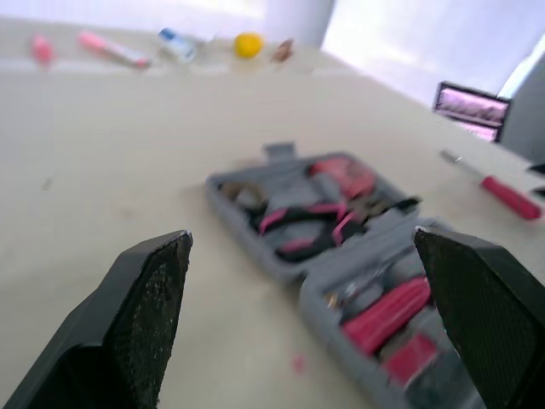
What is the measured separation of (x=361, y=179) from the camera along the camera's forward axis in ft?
1.124

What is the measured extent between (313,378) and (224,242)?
0.103 m

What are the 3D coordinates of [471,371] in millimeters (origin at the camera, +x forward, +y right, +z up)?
(76, 44, -37)

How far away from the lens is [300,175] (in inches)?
12.94

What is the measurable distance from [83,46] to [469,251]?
23.52 inches

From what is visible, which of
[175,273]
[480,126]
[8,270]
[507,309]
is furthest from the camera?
[480,126]

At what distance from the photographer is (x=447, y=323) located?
0.087 m

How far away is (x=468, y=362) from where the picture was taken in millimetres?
77

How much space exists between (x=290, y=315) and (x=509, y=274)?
15.0 centimetres

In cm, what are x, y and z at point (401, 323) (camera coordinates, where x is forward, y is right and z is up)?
(21.1, 7.8, -7.3)

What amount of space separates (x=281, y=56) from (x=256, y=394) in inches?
27.84

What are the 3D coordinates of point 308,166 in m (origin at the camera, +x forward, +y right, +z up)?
(0.344, 0.032, 0.042)

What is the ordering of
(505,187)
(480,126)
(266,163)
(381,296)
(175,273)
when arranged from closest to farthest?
(175,273) → (381,296) → (266,163) → (505,187) → (480,126)

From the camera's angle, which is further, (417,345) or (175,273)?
(417,345)

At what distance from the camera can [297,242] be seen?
24.2 cm

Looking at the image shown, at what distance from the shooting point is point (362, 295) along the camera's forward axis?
0.731ft

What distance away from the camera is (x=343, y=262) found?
0.763 ft

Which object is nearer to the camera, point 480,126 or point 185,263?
point 185,263

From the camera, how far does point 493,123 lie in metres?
0.967

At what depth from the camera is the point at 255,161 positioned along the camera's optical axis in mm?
337

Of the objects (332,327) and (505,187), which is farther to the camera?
(505,187)

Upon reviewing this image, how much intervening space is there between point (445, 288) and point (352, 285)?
0.143 m

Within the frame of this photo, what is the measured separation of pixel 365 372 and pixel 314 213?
0.422 ft
